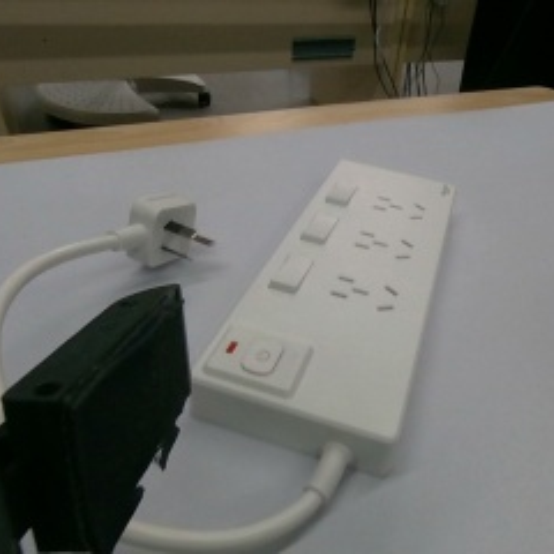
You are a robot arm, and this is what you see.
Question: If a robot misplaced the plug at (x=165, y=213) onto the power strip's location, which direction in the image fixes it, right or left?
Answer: left

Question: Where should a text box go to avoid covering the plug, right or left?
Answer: right

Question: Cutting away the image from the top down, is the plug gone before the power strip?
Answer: yes

